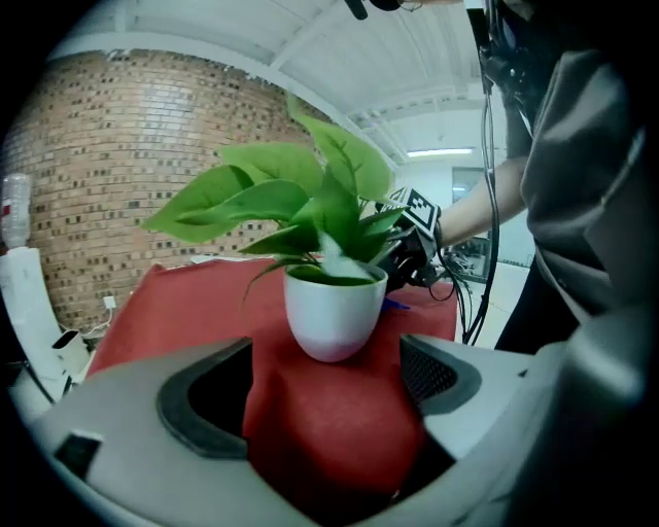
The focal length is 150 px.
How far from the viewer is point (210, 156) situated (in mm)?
1120

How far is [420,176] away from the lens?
403.8cm

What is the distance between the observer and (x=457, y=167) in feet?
11.19

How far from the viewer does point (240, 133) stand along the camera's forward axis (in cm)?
125.7

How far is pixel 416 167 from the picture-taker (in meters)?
4.04

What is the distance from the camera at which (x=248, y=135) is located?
132.4 centimetres

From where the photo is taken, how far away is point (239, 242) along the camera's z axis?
1.51 meters
